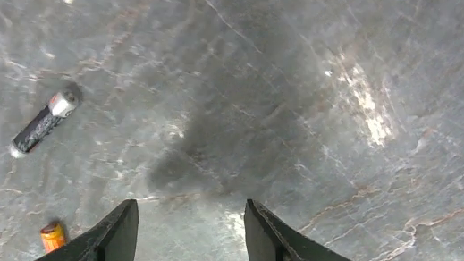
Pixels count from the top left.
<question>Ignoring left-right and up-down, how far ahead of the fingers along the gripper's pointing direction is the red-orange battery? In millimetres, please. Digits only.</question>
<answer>6</answer>
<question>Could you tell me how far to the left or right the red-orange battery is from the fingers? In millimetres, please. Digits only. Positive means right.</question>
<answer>-70</answer>
